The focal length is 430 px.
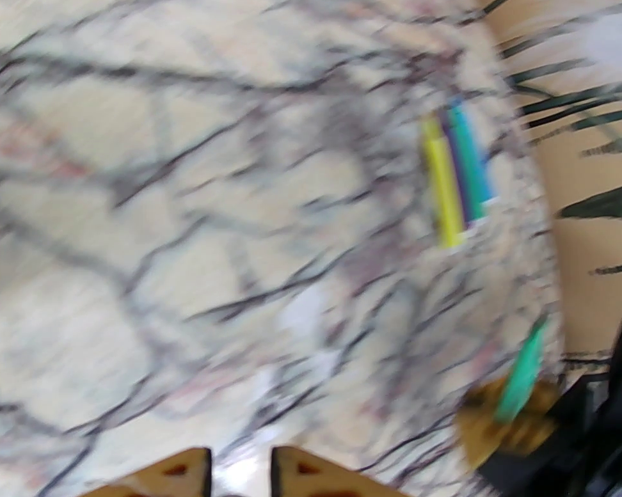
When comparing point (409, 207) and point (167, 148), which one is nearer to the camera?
point (167, 148)

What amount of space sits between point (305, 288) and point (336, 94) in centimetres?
14.2

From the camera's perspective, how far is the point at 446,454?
1.120 feet

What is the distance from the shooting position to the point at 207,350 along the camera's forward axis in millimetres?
206

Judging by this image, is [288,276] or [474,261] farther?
[474,261]

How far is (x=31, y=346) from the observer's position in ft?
0.492

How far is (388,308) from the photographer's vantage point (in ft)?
0.980

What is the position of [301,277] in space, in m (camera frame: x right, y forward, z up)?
(-0.006, 0.250, -0.017)

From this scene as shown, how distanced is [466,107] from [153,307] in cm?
40.2

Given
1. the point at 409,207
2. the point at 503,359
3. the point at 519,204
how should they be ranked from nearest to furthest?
the point at 409,207 < the point at 503,359 < the point at 519,204

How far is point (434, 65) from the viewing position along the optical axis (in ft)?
1.327

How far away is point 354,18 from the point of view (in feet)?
1.077

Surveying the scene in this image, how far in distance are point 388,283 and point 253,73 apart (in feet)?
0.552

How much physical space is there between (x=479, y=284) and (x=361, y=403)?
0.193 m

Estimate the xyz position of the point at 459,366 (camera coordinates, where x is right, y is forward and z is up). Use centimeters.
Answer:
(13.7, 35.9, -10.4)

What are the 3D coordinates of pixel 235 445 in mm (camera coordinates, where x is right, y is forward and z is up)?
(-37, 209, -105)

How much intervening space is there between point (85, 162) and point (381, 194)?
205 millimetres

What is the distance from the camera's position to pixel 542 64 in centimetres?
56.9

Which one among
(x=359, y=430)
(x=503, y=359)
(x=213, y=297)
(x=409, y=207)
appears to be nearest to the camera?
(x=213, y=297)

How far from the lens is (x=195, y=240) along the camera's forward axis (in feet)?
0.685

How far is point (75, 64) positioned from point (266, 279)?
6.06 inches

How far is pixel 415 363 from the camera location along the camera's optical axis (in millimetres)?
315

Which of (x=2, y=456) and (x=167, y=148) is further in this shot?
(x=167, y=148)
